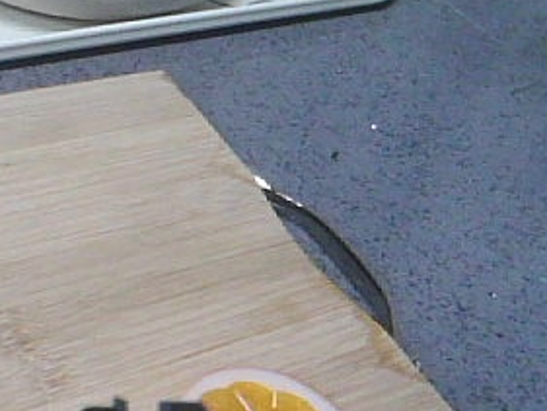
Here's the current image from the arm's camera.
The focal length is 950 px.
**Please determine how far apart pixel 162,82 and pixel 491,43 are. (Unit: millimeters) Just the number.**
208

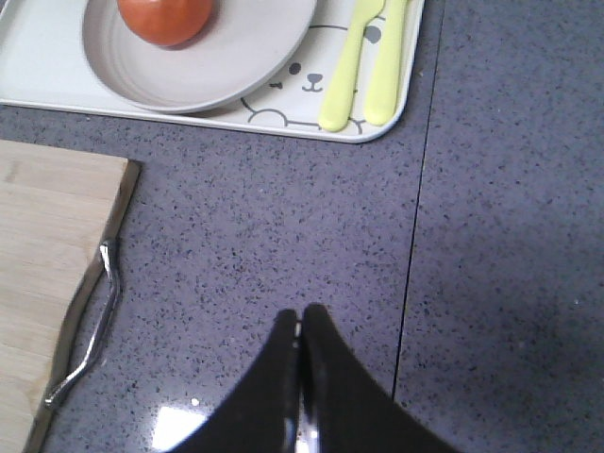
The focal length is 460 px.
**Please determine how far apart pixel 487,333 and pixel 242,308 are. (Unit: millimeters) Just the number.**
154

